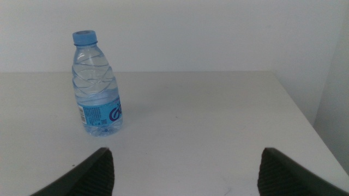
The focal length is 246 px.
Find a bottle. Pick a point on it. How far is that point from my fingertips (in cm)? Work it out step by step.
Where the fingertips would meet: pixel (188, 163), depth ≈ 11.9 cm
Bottle: pixel (97, 84), depth ≈ 36.4 cm
Ahead = object depth - fingertip depth = 36.4 - 11.9 = 24.5 cm
Right of the fingertips ≈ -12.0 cm
Down from the fingertips ≈ -5.1 cm
Straight-line distance = √(ahead² + right² + down²) = √(24.5² + (-12.0)² + (-5.1)²) = 27.8 cm
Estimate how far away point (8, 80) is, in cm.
61.5
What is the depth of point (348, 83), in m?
0.550
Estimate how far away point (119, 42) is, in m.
0.624
